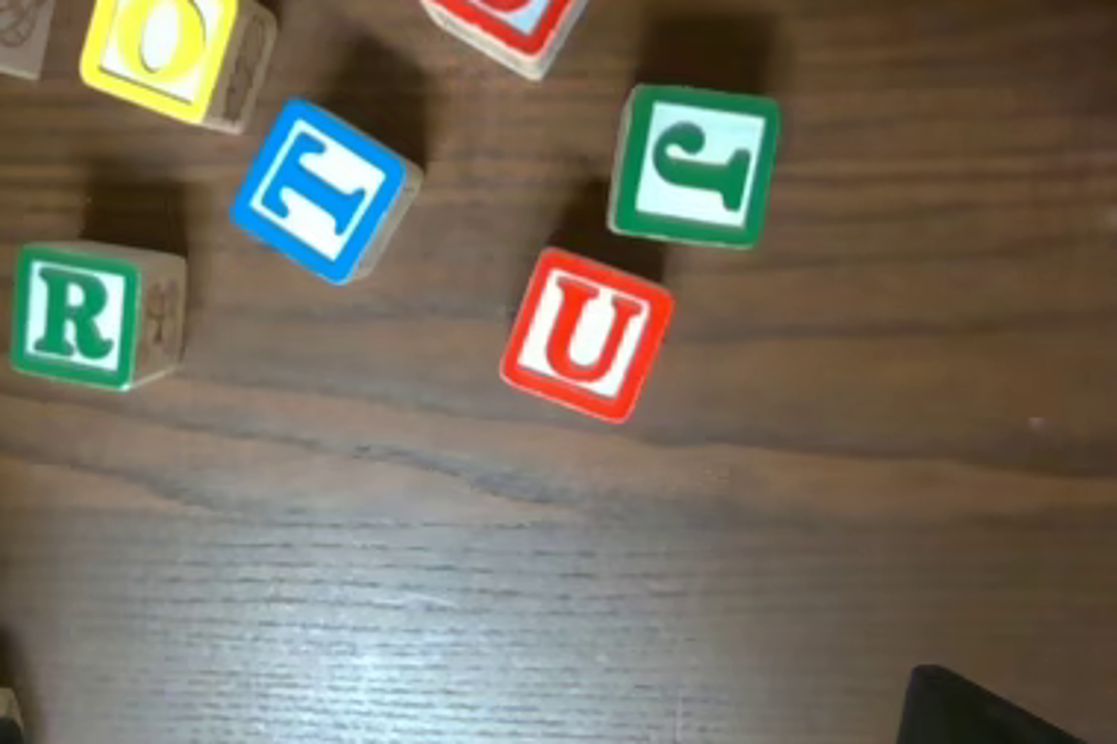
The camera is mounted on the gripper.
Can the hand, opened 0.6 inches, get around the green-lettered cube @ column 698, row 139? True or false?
false

